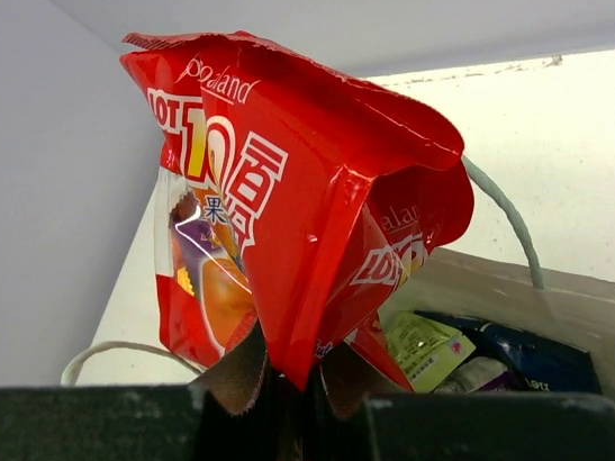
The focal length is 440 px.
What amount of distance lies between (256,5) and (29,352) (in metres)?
0.674

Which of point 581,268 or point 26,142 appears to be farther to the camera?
point 26,142

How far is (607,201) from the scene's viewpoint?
40.5cm

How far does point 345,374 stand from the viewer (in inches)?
3.23

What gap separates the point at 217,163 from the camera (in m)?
0.109

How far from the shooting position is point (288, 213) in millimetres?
88

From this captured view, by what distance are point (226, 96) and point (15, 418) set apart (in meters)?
0.088

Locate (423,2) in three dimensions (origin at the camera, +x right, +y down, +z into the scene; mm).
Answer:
(130, -256, 504)

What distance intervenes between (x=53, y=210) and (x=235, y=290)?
2.417 feet

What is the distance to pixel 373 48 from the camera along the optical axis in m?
0.600

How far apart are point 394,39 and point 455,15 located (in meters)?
0.087

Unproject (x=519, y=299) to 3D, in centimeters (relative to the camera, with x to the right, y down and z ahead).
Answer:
(10.4, 3.4, 21.7)

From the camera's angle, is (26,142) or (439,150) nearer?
(439,150)

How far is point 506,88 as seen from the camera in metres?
0.505

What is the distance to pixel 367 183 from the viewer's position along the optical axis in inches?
2.99

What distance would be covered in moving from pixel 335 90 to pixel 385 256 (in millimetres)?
38

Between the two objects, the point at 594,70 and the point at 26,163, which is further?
the point at 26,163

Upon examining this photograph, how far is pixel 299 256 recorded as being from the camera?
0.085 m

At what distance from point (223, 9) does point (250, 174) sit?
60.9 cm

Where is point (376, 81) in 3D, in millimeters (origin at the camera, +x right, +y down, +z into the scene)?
(95, -207, 623)

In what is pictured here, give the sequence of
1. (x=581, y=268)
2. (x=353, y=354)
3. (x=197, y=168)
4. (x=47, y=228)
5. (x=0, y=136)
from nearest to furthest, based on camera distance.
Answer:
(x=353, y=354) < (x=197, y=168) < (x=581, y=268) < (x=0, y=136) < (x=47, y=228)

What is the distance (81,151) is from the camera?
0.784 m

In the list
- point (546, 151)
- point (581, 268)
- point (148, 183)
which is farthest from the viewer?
point (148, 183)
